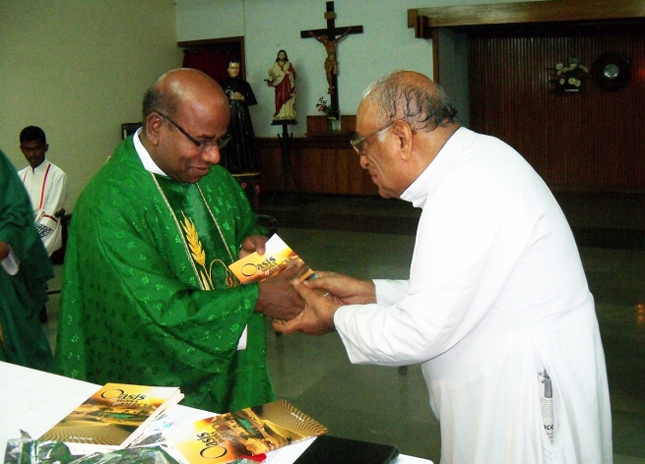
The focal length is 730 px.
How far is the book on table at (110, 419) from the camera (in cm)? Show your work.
Edge pixels: (38, 440), (183, 395)
True span ≈ 33.6 cm
Apparent span = √((183 - 38)² + (440 - 395)²) = 152 px
Distance from the camera = focal length × true span / apparent span = 730 × 33.6 / 152 = 161.4 cm
